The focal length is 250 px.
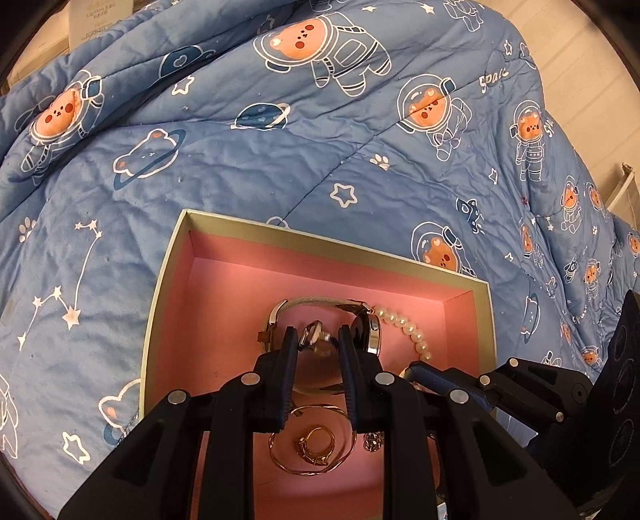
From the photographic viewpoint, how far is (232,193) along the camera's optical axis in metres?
0.156

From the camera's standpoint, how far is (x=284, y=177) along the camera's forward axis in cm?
17.7

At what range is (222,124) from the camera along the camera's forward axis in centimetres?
17.2

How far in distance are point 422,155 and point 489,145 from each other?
0.138 m

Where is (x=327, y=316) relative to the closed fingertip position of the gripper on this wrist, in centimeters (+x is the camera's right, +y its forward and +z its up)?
(0.5, 2.1, 0.6)

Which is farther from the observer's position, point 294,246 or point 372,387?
point 294,246

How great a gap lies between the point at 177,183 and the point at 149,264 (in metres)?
0.060

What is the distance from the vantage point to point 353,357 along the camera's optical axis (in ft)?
0.309

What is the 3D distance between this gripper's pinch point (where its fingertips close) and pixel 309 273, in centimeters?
3.8

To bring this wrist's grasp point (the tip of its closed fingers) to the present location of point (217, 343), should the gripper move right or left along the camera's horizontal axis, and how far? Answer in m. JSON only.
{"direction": "left", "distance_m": 0.056}

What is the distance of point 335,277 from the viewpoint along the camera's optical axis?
0.502ft

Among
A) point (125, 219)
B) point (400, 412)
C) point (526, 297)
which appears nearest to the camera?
point (400, 412)

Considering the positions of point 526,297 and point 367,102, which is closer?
point 367,102

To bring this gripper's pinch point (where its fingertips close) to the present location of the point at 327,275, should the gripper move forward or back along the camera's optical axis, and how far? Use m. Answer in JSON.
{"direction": "forward", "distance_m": 0.020}

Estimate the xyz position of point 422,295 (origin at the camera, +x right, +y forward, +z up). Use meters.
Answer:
(0.080, 0.179, -0.020)

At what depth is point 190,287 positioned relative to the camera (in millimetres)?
128

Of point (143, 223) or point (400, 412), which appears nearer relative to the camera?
point (400, 412)

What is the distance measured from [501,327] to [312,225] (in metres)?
0.232

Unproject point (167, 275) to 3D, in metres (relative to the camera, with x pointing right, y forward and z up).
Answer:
(-0.062, 0.086, -0.002)

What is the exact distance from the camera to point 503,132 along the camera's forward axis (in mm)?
232

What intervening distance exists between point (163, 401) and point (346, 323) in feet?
0.383

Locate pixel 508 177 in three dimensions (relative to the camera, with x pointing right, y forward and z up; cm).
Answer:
(29.9, 28.2, 14.5)

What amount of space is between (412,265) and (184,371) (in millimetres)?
140

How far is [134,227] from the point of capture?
12.0cm

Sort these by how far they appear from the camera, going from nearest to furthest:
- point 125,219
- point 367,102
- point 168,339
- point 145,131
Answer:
point 168,339 < point 125,219 < point 145,131 < point 367,102

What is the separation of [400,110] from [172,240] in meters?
0.233

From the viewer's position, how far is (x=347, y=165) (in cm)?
20.5
